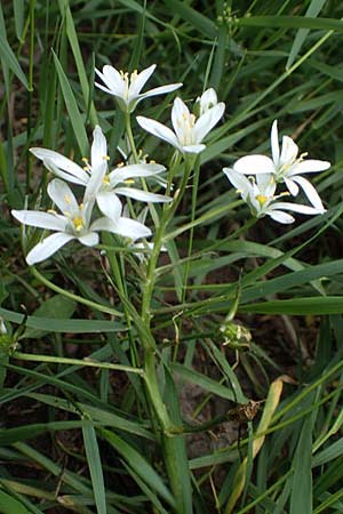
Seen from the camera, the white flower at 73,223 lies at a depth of 37.2 cm.
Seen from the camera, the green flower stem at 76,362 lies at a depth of 38.8 cm.
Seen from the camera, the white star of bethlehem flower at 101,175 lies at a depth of 36.9 cm.
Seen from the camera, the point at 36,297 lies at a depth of 49.2 cm.
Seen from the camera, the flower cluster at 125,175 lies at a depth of 37.5 cm.
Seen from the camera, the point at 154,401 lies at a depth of 40.9 cm.
